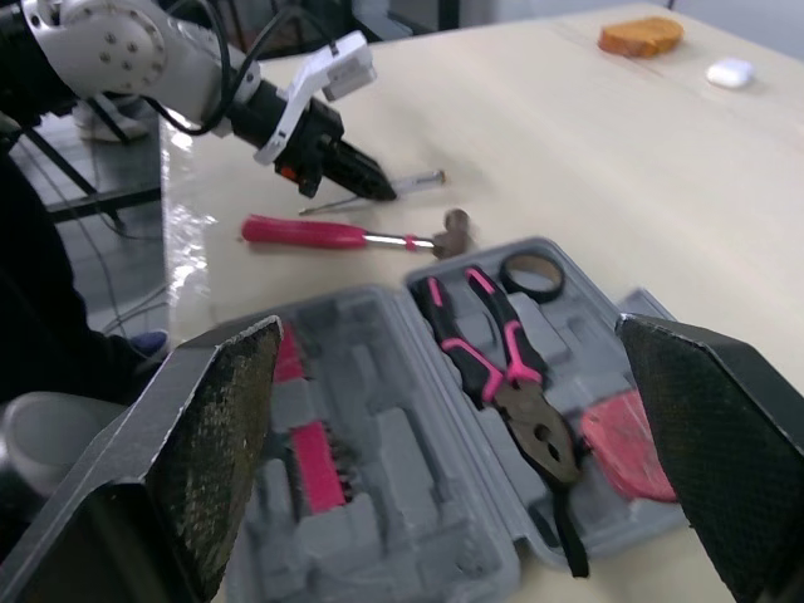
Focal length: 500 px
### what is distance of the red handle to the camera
38.7 cm

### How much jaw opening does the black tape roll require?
4.1 cm

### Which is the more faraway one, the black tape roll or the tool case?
The black tape roll

